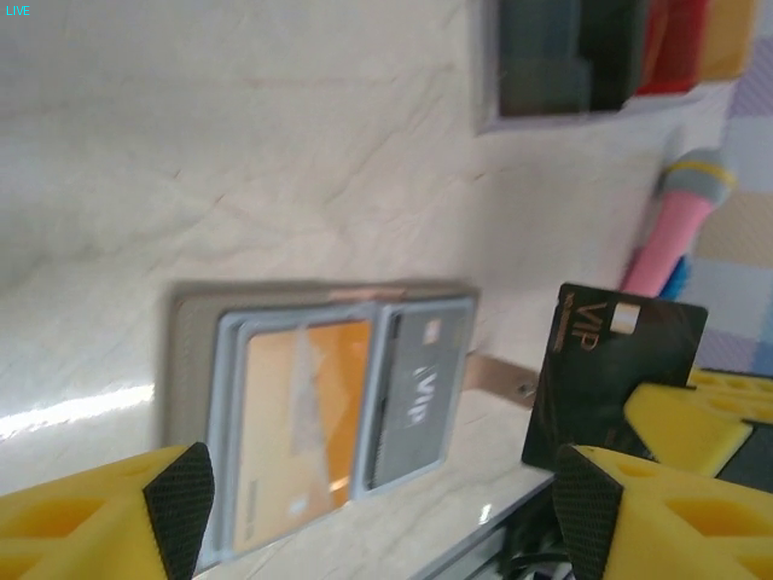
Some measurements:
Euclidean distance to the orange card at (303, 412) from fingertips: 9.2 centimeters.
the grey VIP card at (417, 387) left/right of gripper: Right.
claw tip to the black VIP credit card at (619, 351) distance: 13.6 centimeters.
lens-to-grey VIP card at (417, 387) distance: 22.5 centimeters.
